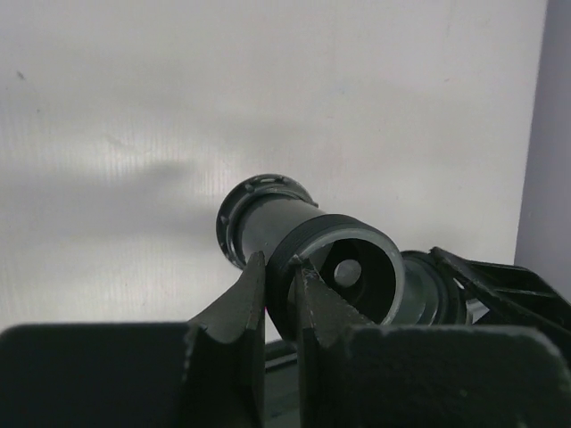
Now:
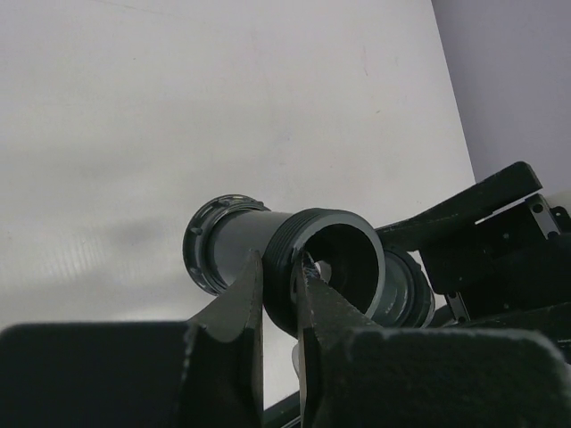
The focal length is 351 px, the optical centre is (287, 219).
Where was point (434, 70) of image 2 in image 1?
[527, 43]
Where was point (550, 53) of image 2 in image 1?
out of view
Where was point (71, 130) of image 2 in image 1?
[122, 38]
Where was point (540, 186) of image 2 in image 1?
out of view
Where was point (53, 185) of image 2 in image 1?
[95, 95]
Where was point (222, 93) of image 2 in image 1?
[286, 25]
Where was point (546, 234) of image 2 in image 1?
out of view
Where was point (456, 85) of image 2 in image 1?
[545, 64]
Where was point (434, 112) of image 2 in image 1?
[509, 93]
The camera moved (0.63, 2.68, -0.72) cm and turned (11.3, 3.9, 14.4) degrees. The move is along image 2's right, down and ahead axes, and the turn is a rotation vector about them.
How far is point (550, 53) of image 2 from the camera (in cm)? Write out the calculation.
Match in image 1: out of view, so can't triangulate
Depth by eye ≈ 64.9 cm
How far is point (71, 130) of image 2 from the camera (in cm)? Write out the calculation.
Match in image 1: (122, 38)
Lens distortion: small
Without the rotation = (122, 38) rotated by (-11.3, -3.9, -14.4) degrees = (73, 160)
Shift in y = 160 − 130 = 30 px
Pixels from centre = 160 − 219 = -59 px
Depth = (focal length × move down − pixels from centre × move ahead) / shift = (351 × 2.68 − (-59) × (-0.72)) / 30 = (940.68 − 42.48) / 30 = 898.2 / 30 = 29.9 cm
